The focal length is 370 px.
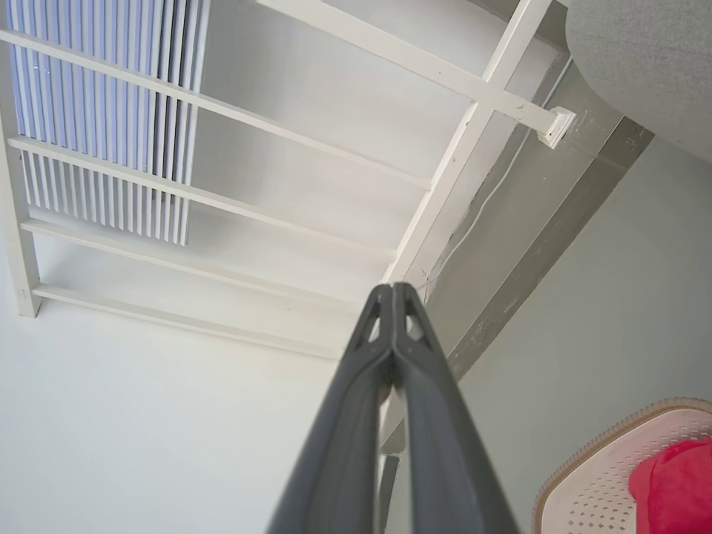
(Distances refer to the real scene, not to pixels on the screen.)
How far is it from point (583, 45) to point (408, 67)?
13.96 inches

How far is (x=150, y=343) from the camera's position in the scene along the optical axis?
989 millimetres

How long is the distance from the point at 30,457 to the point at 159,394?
0.316 metres

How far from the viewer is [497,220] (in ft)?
2.669

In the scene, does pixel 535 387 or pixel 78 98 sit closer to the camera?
pixel 535 387

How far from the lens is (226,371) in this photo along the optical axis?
102.6cm

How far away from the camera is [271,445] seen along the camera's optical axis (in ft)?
3.395

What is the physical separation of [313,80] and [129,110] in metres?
0.403

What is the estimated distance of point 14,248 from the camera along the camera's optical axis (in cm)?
85.1

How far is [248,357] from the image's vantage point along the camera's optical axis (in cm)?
104.5

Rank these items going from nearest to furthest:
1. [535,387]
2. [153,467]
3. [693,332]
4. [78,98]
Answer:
[693,332], [535,387], [78,98], [153,467]

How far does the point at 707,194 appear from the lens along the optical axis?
1.457 ft

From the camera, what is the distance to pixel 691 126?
0.233 meters

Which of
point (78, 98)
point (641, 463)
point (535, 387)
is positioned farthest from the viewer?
point (78, 98)

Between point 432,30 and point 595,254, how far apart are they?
604 millimetres

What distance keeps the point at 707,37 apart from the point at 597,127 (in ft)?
1.507

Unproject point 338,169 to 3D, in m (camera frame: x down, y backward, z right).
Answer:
(-0.264, -0.991, -0.047)

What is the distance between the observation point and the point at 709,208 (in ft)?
1.432

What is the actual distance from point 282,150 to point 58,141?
1.610 feet

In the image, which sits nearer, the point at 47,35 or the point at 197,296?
the point at 47,35

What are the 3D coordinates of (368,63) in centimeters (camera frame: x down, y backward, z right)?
(-47.4, -84.0, 3.0)

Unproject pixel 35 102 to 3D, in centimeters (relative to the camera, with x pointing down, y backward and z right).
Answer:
(-34.4, -76.8, -66.9)

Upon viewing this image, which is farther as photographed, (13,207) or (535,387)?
(13,207)
